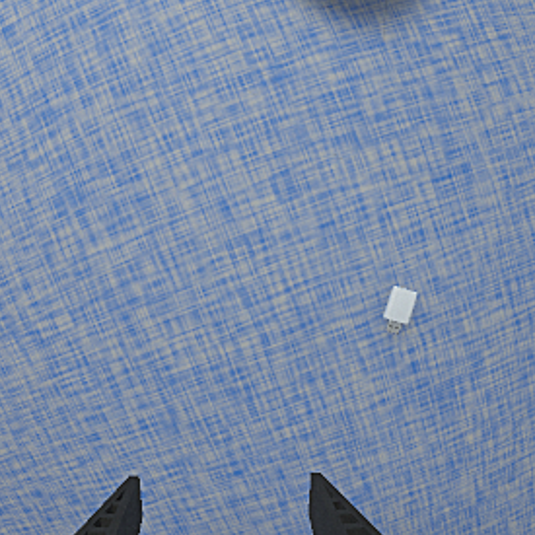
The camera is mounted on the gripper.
Can you tell me how I should move the hand, sideways, vertically and forward or back, to get to the plug? Measure in centimetres. Digits only. Use signs: + is right and down and forward.
Answer: 9.5, -5.3, 9.8
For the TCP to reach the surface at [325, 24], what translation is needed in the TCP frame? Measure in centimetres. Digits only. Positive means right and down and forward.
Answer: 5.4, -20.6, 9.8
How much approach distance remains between the fingertips and the surface at [281, 442]? Measure in centimetres. Digits only.
Answer: 11.0
Camera view: the surface at [281, 442] left or right of the gripper?
Answer: right
